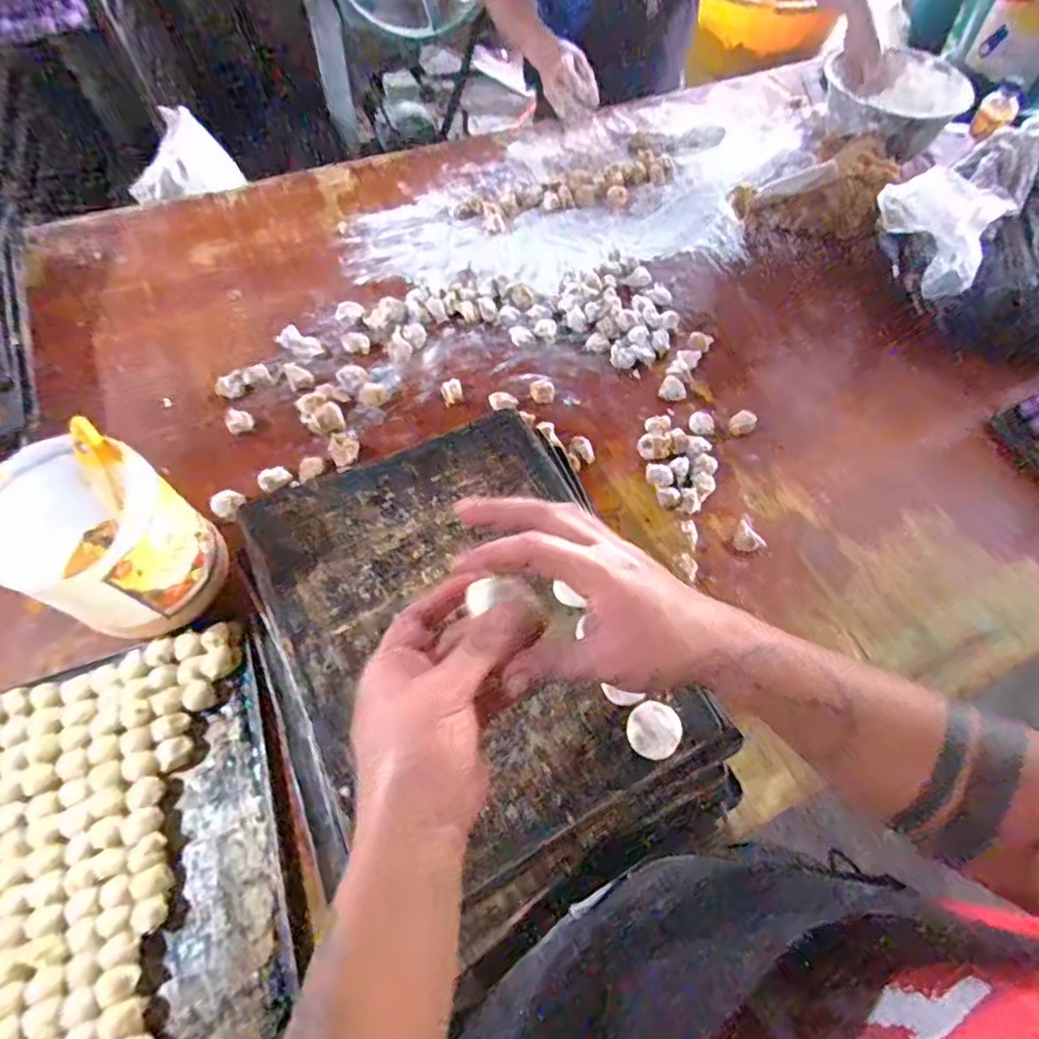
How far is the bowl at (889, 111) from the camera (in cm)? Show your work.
Edge pixels: (826, 102), (974, 102)
True span ≈ 27.3 cm
Span in pixels = 974 − 826 = 148 px
Focal length ≈ 600 px
Depth = focal length × true span ÷ span in pixels = 600 × 27.3 ÷ 148 = 110.7 cm
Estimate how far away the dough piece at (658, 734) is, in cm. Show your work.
Edge pixels: (655, 700), (655, 761)
True span ≈ 5.6 cm
Span in pixels = 761 − 700 = 61 px
Depth = focal length × true span ÷ span in pixels = 600 × 5.6 ÷ 61 = 55.1 cm
